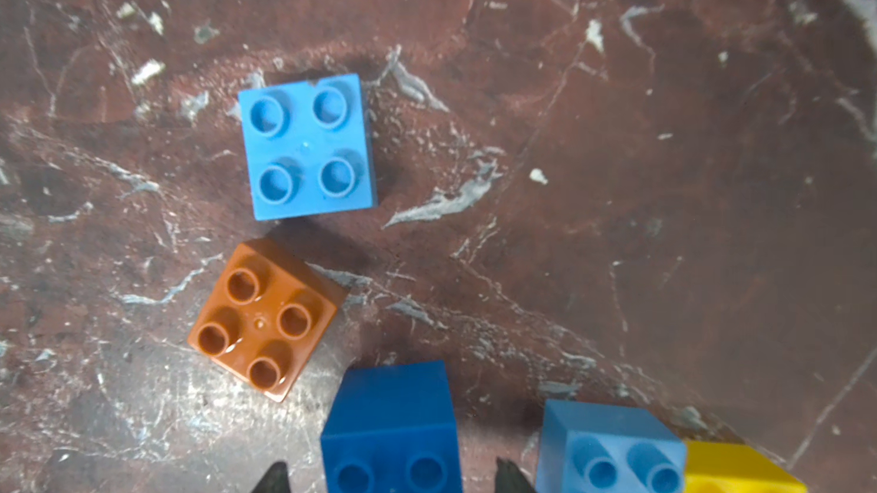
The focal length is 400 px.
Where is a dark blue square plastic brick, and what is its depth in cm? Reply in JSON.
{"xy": [388, 416], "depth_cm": 9.7}
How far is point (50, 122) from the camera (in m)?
0.13
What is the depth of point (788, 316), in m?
0.12
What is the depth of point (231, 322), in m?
0.11
